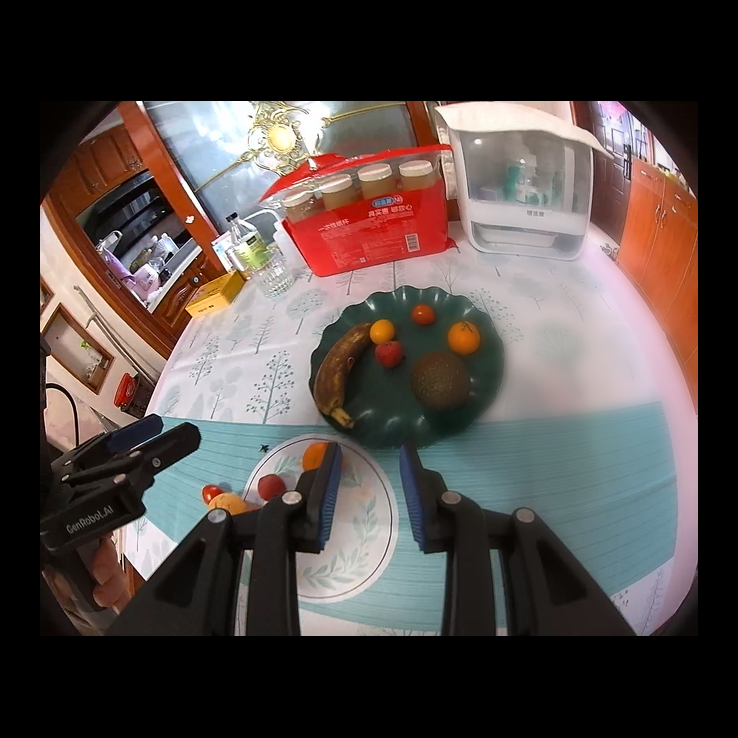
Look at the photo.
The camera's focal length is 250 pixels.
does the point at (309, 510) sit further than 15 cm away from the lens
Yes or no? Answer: No
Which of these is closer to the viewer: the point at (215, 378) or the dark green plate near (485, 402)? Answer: The dark green plate near (485, 402)
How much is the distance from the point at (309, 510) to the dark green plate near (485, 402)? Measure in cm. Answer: Approx. 21.3 cm
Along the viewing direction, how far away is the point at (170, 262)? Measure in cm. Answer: Approx. 109.0 cm
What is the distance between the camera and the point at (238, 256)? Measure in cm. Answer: Approx. 53.7 cm
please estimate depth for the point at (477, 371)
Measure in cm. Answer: Approx. 26.4 cm
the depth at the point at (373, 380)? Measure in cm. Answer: Approx. 30.9 cm
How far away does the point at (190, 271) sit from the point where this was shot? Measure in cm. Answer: Approx. 122.5 cm
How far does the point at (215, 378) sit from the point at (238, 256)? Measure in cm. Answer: Approx. 35.6 cm
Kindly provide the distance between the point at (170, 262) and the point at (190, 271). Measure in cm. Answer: Approx. 16.8 cm
